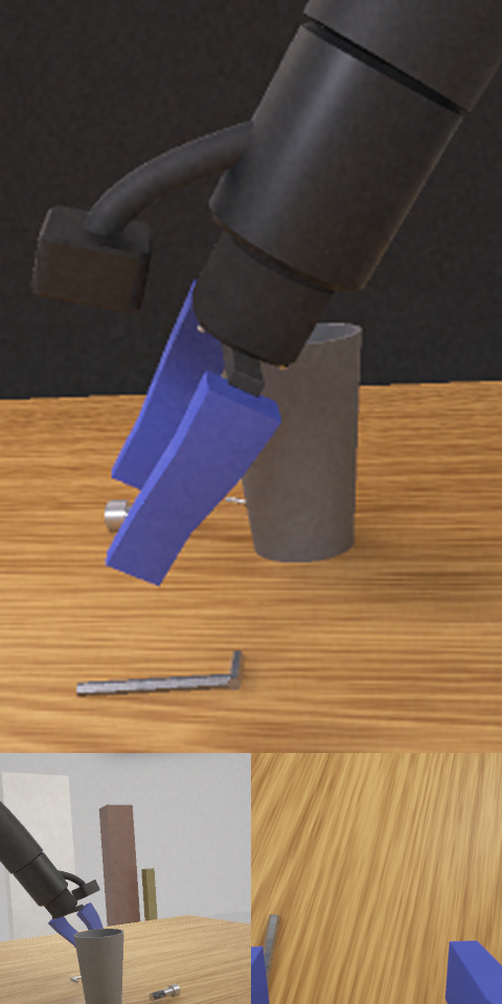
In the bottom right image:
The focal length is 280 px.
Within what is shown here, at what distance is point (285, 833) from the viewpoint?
0.162 m

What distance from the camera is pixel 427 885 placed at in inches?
7.05

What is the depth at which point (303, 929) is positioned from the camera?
0.151 m

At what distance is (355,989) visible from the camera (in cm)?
15.1

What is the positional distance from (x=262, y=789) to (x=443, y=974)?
6.02 inches

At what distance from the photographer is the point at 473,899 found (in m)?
0.186

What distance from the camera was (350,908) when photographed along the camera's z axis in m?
0.161

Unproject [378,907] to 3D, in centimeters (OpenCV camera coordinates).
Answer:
(0.1, 1.7, 16.6)

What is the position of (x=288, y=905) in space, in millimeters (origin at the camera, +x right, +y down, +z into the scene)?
(-48, 14, 152)

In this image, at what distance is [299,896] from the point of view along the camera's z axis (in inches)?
6.09

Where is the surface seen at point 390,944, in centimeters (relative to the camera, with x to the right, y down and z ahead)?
(0.8, 3.7, 16.3)

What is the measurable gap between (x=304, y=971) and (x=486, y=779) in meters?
0.187

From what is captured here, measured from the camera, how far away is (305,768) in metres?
0.176

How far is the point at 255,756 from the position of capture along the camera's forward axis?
0.553 ft
